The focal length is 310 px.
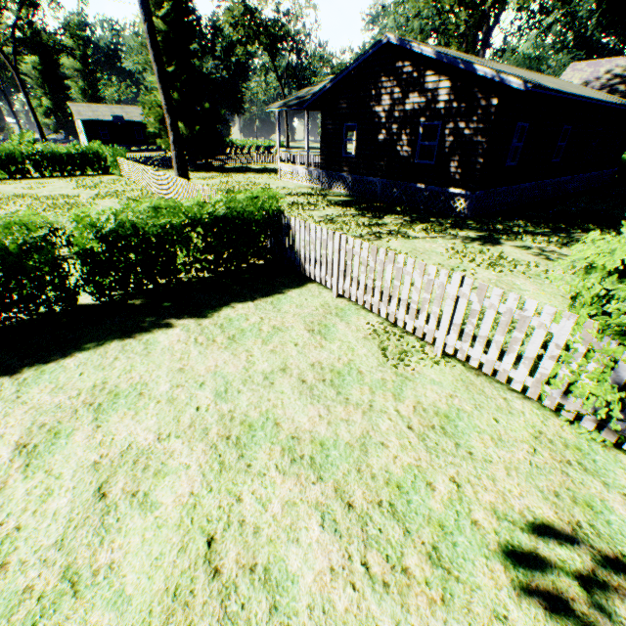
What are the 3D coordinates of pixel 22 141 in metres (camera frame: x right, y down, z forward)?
(-31.56, -18.68, 34.06)

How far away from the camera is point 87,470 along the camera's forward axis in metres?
3.24

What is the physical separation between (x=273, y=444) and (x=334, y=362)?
167cm

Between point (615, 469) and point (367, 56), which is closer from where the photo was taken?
point (615, 469)

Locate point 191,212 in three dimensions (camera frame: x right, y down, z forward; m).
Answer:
(-2.39, -1.97, 6.15)

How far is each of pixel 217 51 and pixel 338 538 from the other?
8221cm

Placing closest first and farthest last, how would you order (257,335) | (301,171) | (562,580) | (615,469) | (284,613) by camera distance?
(284,613)
(562,580)
(615,469)
(257,335)
(301,171)

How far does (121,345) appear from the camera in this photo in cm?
513

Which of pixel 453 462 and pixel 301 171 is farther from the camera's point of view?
pixel 301 171

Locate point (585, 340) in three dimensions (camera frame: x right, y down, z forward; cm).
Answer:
(293, 30, 336)

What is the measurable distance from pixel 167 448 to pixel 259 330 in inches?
99.1

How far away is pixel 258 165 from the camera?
33.4 m

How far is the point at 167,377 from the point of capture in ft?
14.7

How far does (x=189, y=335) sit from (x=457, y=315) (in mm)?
4321

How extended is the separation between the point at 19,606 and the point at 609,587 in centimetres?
450

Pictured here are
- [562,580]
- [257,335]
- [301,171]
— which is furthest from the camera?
[301,171]

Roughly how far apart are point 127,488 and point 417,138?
1594 centimetres

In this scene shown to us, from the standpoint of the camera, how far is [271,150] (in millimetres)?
50219

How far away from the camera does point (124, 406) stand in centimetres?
400

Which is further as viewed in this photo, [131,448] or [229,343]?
[229,343]

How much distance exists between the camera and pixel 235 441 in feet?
11.7

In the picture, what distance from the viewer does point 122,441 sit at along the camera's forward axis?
3549mm

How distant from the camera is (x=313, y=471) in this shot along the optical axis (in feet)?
10.7
